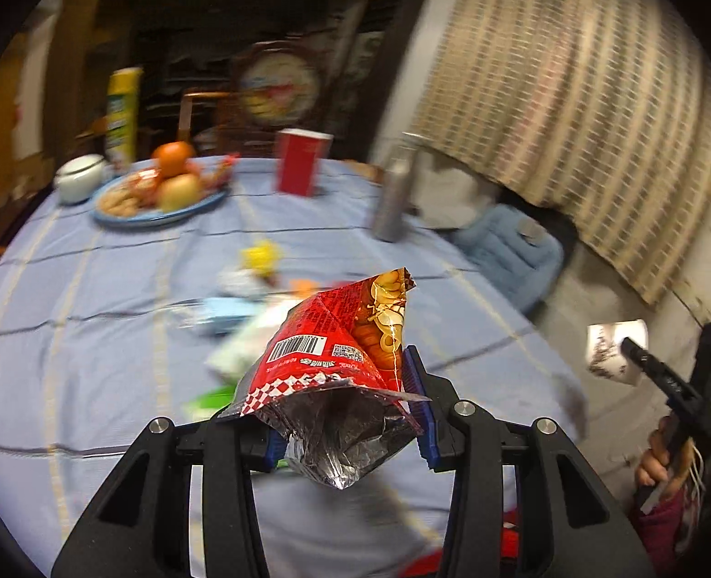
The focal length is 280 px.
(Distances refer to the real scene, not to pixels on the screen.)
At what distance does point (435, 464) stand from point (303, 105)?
2.428ft

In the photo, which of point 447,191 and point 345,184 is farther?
point 447,191

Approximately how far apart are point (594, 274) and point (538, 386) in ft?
2.764

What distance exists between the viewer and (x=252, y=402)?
0.220 ft

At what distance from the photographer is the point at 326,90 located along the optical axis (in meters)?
0.579

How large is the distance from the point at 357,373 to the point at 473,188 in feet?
4.609

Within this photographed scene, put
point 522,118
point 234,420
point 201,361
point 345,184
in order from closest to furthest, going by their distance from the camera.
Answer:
1. point 234,420
2. point 201,361
3. point 345,184
4. point 522,118

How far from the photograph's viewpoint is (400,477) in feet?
0.672

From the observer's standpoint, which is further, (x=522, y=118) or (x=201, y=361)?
(x=522, y=118)

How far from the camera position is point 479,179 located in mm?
1204

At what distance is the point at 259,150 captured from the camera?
0.606 meters

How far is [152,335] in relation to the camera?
242mm

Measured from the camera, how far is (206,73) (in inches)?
111.63

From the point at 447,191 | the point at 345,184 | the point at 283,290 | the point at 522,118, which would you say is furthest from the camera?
the point at 447,191

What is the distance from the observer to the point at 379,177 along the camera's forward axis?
5.220ft

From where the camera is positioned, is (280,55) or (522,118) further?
(522,118)

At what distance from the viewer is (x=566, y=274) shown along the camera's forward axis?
35.91 inches

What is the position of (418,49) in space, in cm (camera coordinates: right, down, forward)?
(41.1, -155.1, 129.5)

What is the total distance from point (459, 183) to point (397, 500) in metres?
1.427

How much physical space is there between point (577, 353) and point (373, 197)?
103.6 cm

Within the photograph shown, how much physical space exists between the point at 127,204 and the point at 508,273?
1.244 m

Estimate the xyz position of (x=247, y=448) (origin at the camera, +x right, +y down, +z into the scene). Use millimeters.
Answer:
(-29, 43, 64)

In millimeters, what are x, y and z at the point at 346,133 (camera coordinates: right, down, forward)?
(-65, -1065, 1720)
